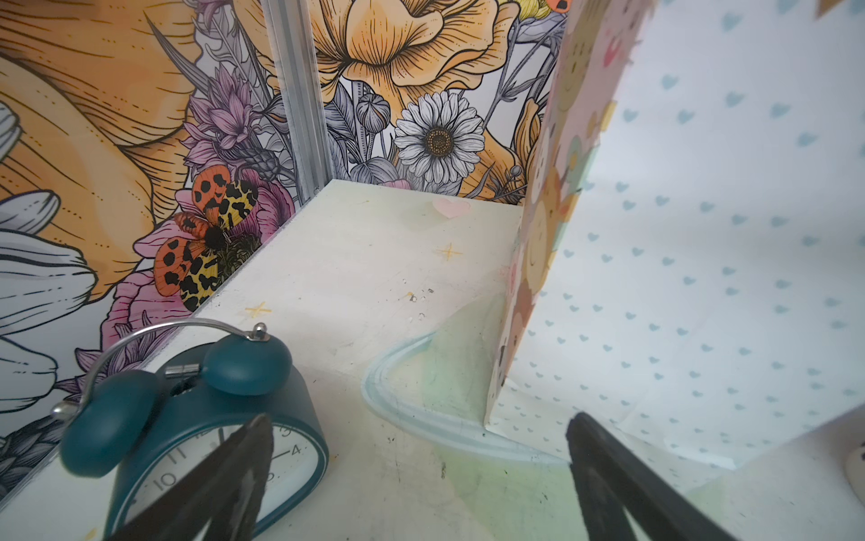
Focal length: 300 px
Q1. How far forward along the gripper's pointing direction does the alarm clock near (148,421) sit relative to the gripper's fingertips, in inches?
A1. The remaining forward travel before the fingers are even with the alarm clock near (148,421) is 0.7in.

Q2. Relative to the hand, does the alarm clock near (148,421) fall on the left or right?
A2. Measured against the claw, the alarm clock near (148,421) lies left.

